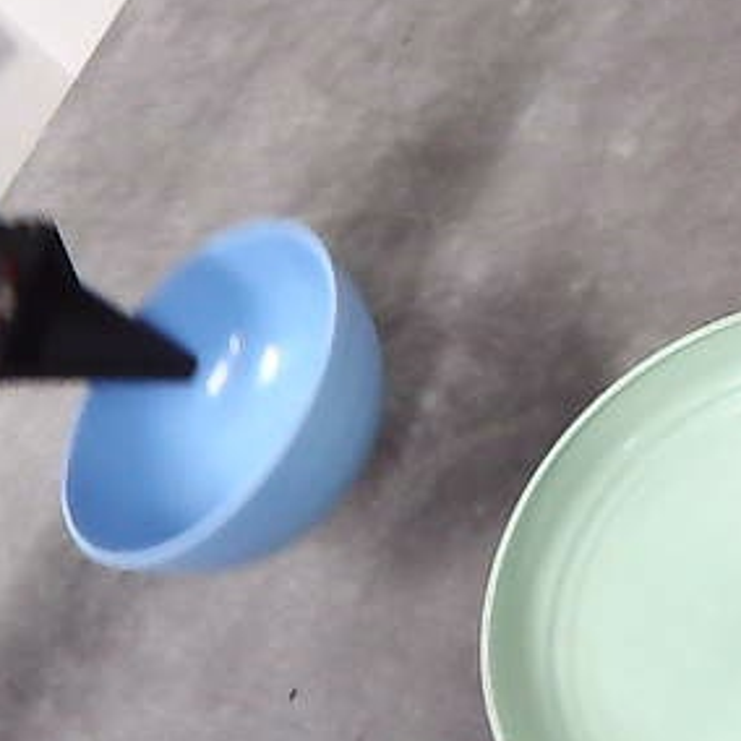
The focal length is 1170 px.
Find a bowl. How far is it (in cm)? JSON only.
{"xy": [202, 470], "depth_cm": 47.4}
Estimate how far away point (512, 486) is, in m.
0.447
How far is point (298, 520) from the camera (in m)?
0.411
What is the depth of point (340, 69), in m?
0.654
